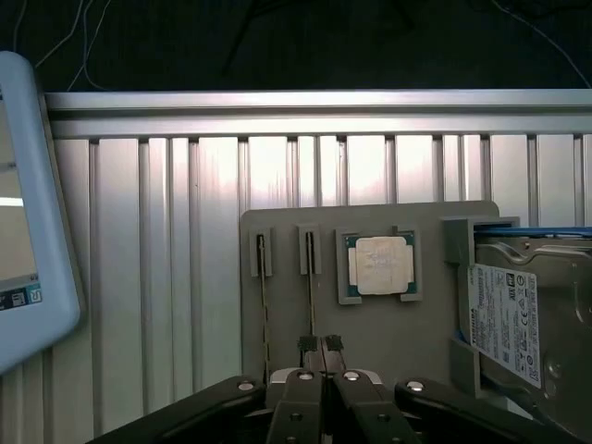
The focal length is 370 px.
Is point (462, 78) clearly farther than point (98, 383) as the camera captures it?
Yes

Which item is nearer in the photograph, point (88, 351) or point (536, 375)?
point (536, 375)

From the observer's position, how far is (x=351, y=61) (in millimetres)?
1108

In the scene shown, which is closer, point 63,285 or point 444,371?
point 63,285

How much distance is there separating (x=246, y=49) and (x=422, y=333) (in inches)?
41.47

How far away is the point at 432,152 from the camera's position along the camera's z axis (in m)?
0.300

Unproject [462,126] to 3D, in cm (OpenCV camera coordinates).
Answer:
(13.9, -8.4, 30.1)

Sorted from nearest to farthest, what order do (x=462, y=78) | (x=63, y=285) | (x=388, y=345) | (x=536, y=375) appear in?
(x=536, y=375) < (x=63, y=285) < (x=388, y=345) < (x=462, y=78)

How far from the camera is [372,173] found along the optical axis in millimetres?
298

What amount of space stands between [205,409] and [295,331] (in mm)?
202

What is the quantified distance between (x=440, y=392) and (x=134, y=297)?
0.257 metres

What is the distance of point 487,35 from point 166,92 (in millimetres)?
1213

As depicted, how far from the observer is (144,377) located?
0.953 ft

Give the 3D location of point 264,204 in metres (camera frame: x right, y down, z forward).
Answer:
(-0.025, -0.018, 0.294)

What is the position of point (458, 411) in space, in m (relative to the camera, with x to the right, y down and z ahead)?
(0.040, 0.045, 0.088)

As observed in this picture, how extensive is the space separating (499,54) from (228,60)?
0.849 m

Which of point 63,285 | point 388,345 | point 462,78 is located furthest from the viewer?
point 462,78

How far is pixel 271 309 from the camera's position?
28.5 centimetres

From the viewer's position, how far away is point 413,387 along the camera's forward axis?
3.88 inches

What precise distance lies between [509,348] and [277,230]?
0.572 feet

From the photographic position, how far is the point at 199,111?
0.973 feet

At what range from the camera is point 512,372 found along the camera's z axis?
21.6 cm

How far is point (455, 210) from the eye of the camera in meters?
0.292
